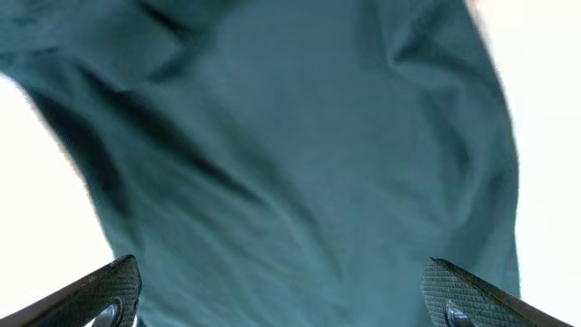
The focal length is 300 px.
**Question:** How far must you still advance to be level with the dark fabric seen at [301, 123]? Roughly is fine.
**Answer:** Roughly 15 cm

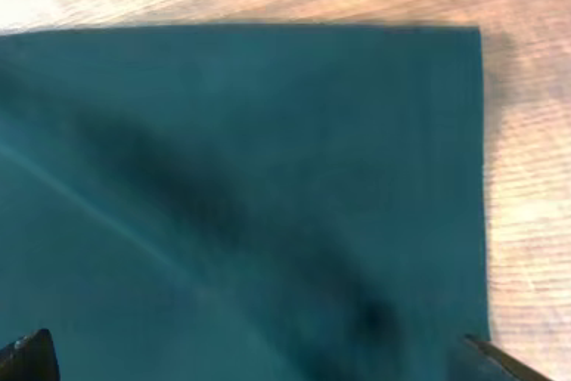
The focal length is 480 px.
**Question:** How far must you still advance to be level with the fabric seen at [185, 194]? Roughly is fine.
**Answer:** Roughly 6 cm

